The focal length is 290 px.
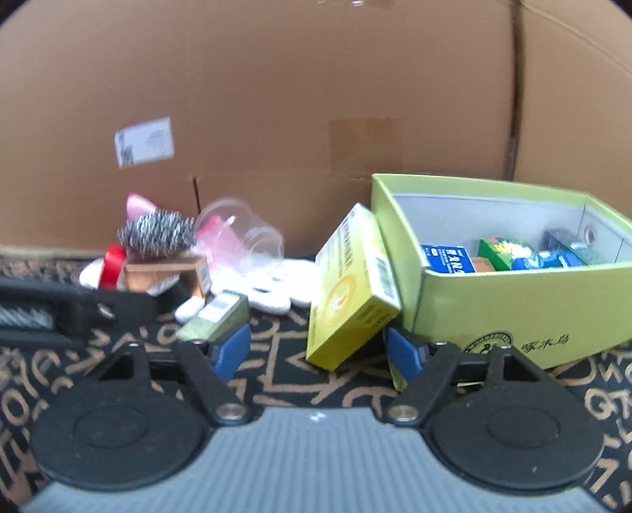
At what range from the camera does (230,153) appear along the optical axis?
10.46 inches

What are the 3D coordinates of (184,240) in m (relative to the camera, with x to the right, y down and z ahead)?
(-0.115, -0.014, 0.237)

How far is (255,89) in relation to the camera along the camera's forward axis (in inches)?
9.29

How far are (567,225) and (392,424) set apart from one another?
0.32 m

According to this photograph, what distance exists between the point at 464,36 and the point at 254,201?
0.27 metres

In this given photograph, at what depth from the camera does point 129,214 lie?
28.2cm

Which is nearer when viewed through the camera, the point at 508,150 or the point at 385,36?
the point at 385,36

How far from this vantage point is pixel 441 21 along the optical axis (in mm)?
191

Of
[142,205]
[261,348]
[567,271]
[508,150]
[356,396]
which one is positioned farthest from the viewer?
[142,205]

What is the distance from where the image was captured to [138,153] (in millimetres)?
266

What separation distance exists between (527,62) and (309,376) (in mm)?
346

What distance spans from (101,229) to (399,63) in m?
0.40

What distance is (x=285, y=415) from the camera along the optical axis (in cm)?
5.5

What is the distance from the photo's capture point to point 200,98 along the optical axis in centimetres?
24.0

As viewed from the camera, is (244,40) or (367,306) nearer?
(367,306)

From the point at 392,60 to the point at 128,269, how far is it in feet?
1.00

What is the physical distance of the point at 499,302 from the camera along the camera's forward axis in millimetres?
116

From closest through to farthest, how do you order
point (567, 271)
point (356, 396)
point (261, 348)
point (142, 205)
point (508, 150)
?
point (567, 271), point (356, 396), point (261, 348), point (508, 150), point (142, 205)

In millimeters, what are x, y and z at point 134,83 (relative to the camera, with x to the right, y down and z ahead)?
(-196, -185, 228)

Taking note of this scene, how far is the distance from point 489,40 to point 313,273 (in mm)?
292

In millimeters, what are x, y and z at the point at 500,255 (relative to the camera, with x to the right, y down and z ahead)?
(160, -1, 220)

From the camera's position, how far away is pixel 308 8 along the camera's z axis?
0.20 m

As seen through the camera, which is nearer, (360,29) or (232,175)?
(360,29)
